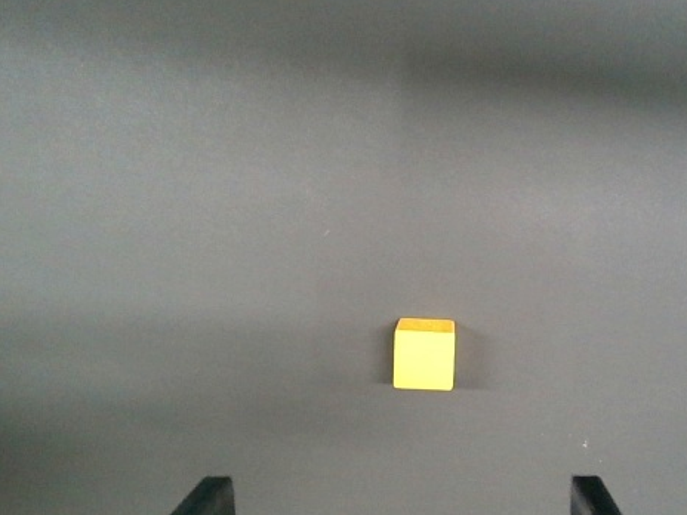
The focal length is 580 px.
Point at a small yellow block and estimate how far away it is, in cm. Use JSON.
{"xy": [422, 339], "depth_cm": 47.5}
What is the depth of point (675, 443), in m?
0.540
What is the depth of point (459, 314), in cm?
52.1
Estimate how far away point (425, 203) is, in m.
0.505
